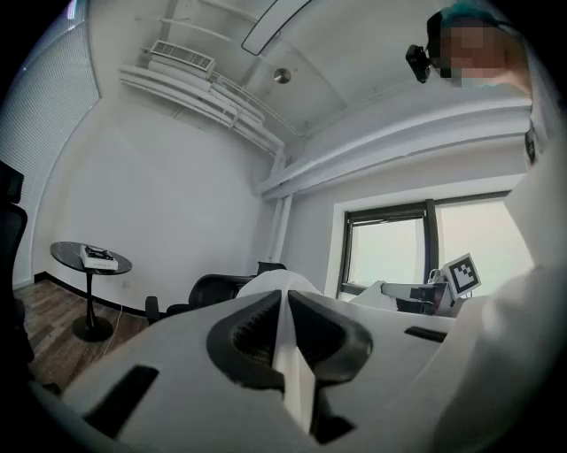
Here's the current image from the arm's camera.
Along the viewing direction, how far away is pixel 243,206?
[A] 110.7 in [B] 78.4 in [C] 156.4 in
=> [B] 78.4 in
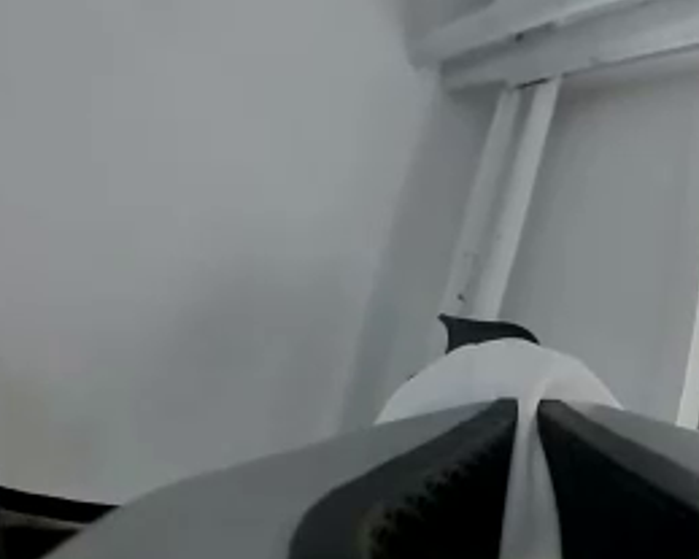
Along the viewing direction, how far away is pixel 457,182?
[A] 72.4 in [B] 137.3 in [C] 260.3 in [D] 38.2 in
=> [A] 72.4 in
